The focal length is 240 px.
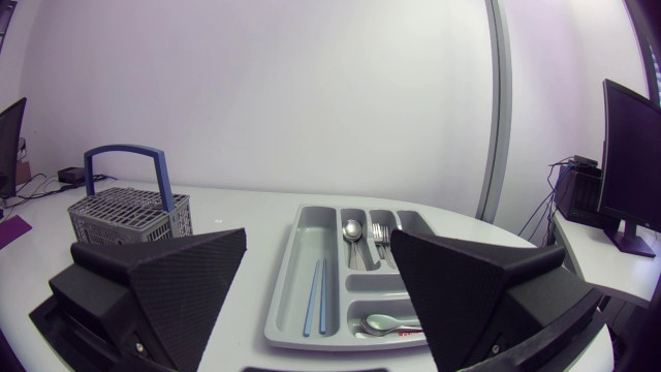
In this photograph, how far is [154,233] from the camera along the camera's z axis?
0.821 feet

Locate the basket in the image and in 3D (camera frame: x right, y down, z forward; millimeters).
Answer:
(130,210), at (-290, 55, 268)

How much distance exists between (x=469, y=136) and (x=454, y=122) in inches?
3.64

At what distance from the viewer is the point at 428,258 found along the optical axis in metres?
0.073

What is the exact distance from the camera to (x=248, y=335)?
229 millimetres

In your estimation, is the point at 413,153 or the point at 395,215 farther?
the point at 413,153

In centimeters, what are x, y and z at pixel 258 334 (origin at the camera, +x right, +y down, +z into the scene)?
(-7.7, 19.8, 23.4)

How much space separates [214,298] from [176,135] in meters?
0.884

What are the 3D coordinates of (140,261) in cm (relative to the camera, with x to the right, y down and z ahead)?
(-4.2, 2.1, 4.0)

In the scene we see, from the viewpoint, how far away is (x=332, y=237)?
496mm

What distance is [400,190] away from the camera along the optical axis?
831 millimetres

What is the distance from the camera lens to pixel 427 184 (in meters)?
0.828

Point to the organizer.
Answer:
[291, 281]

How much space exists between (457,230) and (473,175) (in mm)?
425

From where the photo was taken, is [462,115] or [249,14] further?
[462,115]

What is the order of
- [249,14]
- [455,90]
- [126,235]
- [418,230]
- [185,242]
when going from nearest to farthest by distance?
[185,242]
[126,235]
[418,230]
[249,14]
[455,90]

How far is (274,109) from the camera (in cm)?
75.8

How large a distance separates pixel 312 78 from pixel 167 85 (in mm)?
563

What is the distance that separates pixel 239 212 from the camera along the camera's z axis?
0.605 meters
